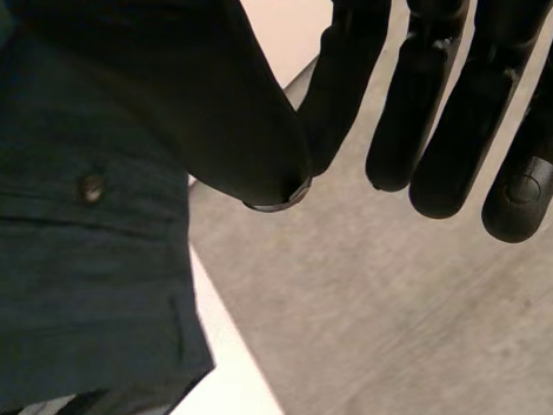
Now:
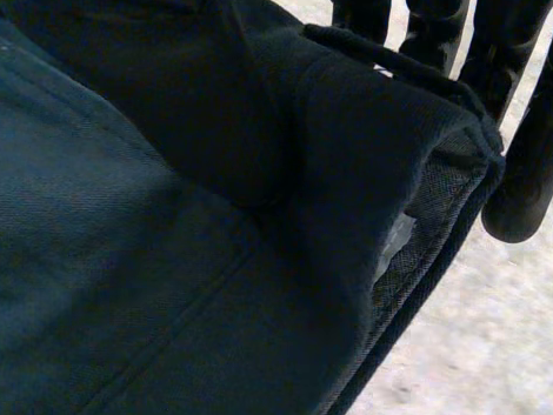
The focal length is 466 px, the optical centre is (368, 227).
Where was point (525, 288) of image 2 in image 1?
out of view
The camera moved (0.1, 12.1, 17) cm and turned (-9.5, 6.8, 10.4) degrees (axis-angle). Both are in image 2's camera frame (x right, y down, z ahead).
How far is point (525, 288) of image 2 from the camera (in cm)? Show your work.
Match in image 1: out of view, so can't triangulate
Estimated depth ≈ 51.6 cm
